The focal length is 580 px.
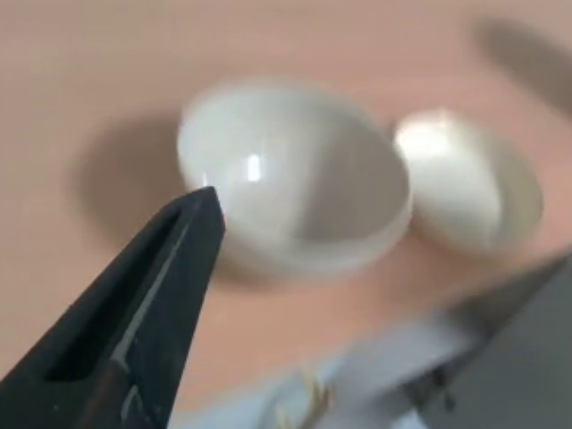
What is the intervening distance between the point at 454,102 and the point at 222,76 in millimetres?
244

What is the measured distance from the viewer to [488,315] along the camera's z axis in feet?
2.610

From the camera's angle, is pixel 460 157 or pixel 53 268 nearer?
pixel 53 268

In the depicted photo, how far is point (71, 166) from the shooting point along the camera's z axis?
41.5 cm

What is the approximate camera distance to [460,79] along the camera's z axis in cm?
62.8

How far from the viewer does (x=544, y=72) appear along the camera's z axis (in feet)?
2.281

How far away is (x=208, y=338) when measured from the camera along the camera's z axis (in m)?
0.345

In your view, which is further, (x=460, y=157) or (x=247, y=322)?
(x=460, y=157)

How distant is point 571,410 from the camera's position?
724mm

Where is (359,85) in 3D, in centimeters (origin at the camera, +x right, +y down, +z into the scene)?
(7.5, -12.9, 57.2)

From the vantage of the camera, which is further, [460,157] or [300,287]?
[460,157]

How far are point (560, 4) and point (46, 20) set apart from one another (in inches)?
29.08

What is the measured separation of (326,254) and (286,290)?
2.81 inches

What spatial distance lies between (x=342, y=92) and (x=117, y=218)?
0.257 metres

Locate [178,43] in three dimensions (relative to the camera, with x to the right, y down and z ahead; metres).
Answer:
(-0.093, -0.153, 0.540)

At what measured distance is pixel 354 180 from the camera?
1.312 ft

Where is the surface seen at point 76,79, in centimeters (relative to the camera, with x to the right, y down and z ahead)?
(-15.6, -10.3, 47.5)

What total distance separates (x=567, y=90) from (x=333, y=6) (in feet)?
1.015

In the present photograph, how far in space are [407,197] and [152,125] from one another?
8.24 inches

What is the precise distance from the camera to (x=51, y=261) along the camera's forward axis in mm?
362

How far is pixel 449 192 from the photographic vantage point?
48.3 centimetres
